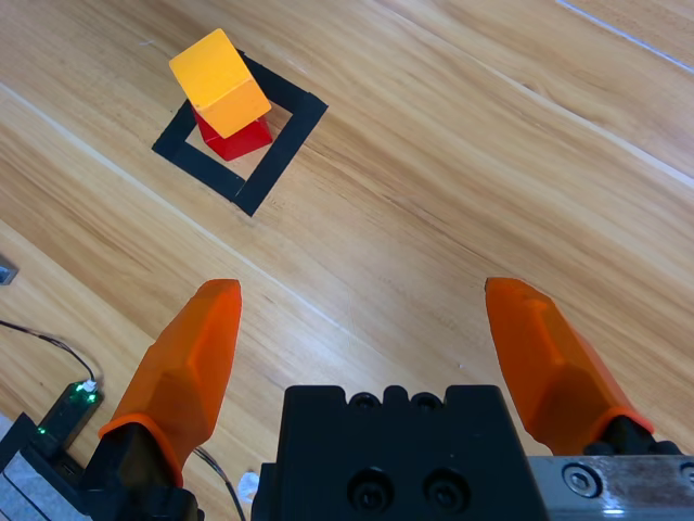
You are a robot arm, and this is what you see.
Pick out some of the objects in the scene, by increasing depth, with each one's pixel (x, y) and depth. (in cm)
- orange cube: [213, 74], 24.6 cm
- red cube: [255, 136], 30.8 cm
- black tape square: [306, 110], 32.3 cm

